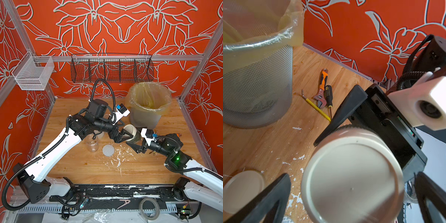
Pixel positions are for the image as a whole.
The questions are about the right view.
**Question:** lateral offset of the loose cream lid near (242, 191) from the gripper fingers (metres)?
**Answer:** Left 0.255 metres

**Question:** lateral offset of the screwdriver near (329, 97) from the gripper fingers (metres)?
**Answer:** Left 0.089 metres

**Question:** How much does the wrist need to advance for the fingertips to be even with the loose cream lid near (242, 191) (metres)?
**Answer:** 0.115 metres

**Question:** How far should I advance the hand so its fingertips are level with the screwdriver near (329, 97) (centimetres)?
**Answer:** 40.5 centimetres

